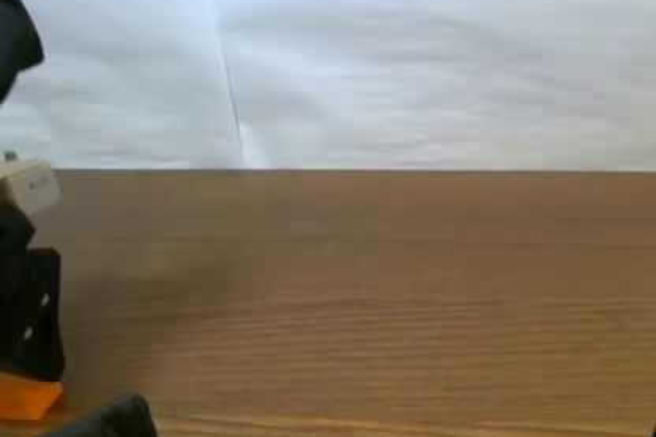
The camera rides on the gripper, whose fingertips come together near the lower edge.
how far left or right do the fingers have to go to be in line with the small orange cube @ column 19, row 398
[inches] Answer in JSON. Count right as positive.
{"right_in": -9.2}
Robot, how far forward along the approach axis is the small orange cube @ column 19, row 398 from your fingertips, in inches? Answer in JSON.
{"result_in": 6.1}
